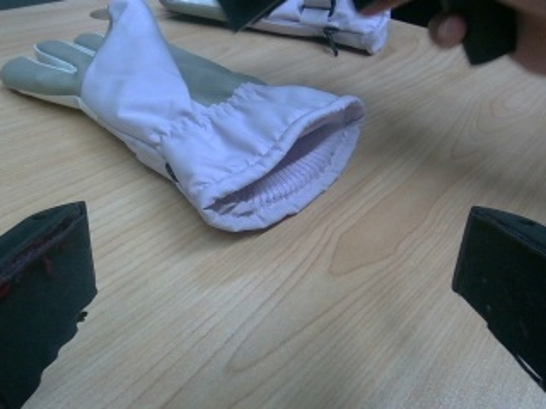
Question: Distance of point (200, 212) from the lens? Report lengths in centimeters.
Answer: Estimated at 15.4 centimeters.

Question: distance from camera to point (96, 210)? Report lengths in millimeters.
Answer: 172 millimeters.

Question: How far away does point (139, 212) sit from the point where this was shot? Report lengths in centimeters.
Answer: I'd estimate 17.5 centimeters.

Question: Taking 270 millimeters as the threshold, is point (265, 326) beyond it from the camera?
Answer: No

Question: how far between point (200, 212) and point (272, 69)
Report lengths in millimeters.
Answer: Estimated: 205 millimeters.

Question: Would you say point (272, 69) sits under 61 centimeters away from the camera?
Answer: Yes

